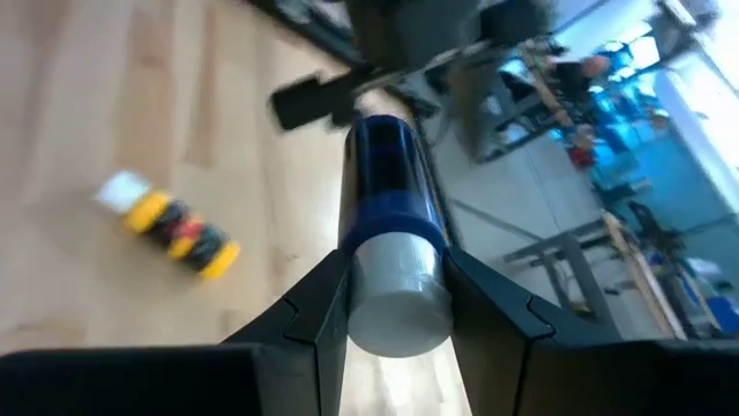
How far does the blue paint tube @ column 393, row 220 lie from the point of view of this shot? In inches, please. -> 4.1in
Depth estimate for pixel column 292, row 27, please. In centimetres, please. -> 55.5cm
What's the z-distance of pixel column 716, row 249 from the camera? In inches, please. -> 134.8in
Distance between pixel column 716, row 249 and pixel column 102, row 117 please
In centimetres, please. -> 463.6cm
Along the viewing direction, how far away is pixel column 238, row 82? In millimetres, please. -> 428mm
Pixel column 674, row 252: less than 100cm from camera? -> No
